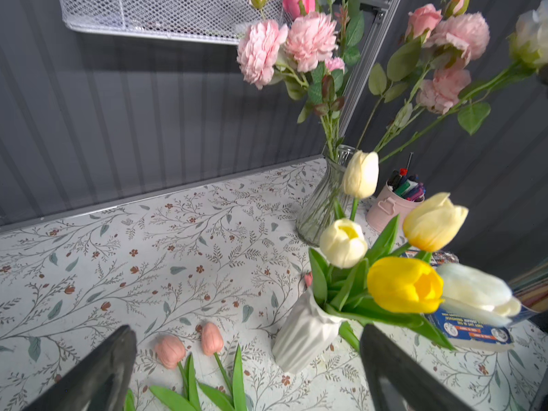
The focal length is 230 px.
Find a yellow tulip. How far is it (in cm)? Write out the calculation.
Pixel: (404, 283)
Edge pixels: (404, 312), (405, 258)
Size in pixels = √((405 − 404)² + (312 − 258)²) = 54 px
True size ≈ 3.2 cm
Depth = focal length × true size ÷ size in pixels = 230 × 3.2 ÷ 54 = 13.6 cm
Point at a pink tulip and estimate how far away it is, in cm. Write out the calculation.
Pixel: (171, 350)
Edge pixels: (160, 341), (180, 361)
Size in pixels = √((180 − 160)² + (361 − 341)²) = 28 px
True size ≈ 4.0 cm
Depth = focal length × true size ÷ size in pixels = 230 × 4.0 ÷ 28 = 32.9 cm
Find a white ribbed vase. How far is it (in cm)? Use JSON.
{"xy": [310, 328], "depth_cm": 27.6}
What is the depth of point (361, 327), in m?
0.44
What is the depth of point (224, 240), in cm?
53.6
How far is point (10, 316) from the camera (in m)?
0.36
